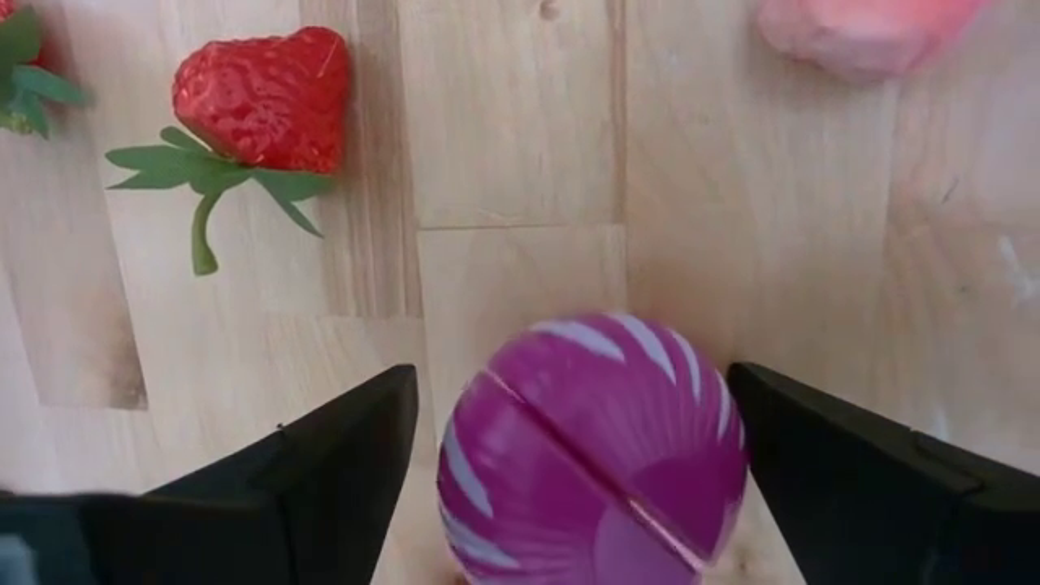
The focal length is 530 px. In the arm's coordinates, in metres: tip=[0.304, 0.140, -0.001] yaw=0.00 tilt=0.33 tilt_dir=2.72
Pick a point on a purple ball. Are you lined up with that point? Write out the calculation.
Purple ball: at (595, 442)
Where the gripper would land: (572, 384)
Offset right in the picture ≈ 0.010 m
Offset up in the picture ≈ 0.004 m
Picture right, in the arm's axes = (cos(yaw), sin(yaw)) = (cos(0.00), sin(0.00)) = (1.000, 0.000)
Picture up, in the arm's axes = (-sin(yaw), cos(yaw)) = (0.000, 1.000)
Move = offset right · picture right + offset up · picture up = 0.010 · (1.000, 0.000) + 0.004 · (0.000, 1.000) = (0.010, 0.004) m
Goal = tip + move = (0.304, 0.140) + (0.010, 0.004) = (0.314, 0.144) m
Distance to move = √(0.010² + 0.004²) = 0.011 m
Lined up (within 0.02 m)? 0.011 < 0.02, so yes
